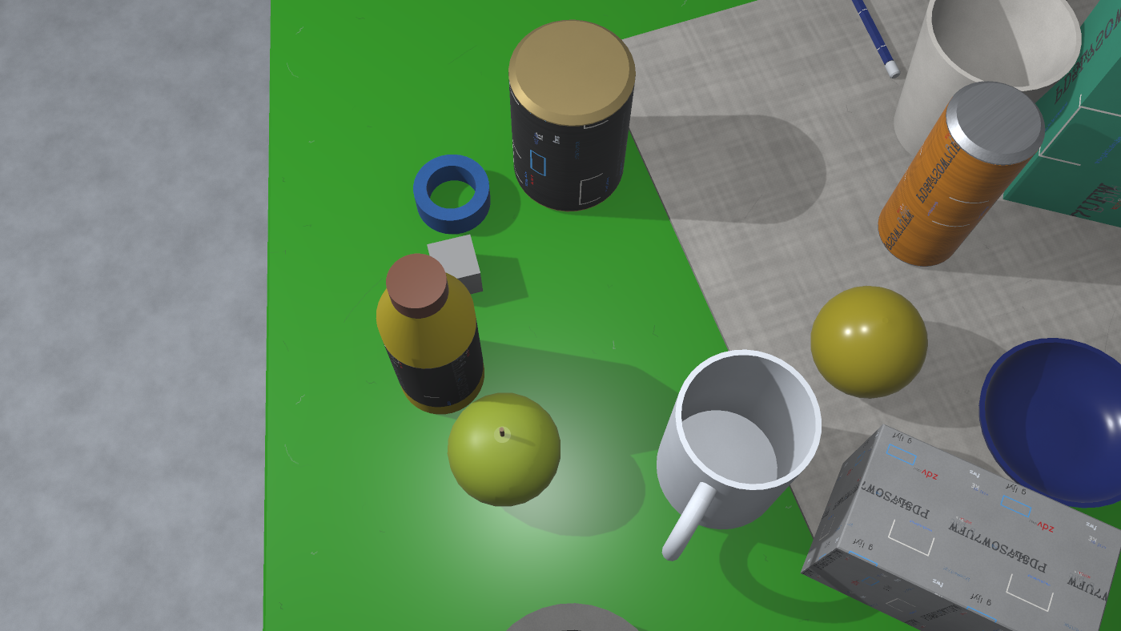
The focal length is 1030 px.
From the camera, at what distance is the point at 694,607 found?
1.925ft

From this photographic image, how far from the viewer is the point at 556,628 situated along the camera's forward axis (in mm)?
558

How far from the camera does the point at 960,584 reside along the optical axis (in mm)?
510

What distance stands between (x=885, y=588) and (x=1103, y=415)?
0.647 feet

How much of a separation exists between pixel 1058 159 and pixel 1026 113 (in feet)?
0.322

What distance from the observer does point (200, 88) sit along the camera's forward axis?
64.63 inches

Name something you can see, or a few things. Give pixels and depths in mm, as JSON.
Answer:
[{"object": "can", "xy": [960, 171], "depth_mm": 566}]

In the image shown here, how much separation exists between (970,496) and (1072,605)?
0.068 m

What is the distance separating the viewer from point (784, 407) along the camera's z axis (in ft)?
1.868

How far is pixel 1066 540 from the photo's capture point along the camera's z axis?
1.703 ft

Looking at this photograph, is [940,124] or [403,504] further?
[403,504]

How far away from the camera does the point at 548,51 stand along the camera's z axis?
0.601 m

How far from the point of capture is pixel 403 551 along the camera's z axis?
0.597m

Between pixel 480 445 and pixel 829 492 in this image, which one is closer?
pixel 480 445

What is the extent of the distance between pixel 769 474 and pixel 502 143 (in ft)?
0.928

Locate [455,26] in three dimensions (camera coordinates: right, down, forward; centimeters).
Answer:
(-7.6, -20.7, 74.2)

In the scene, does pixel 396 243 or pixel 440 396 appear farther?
pixel 396 243

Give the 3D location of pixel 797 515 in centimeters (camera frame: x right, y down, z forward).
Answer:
(14.0, 11.8, 60.8)
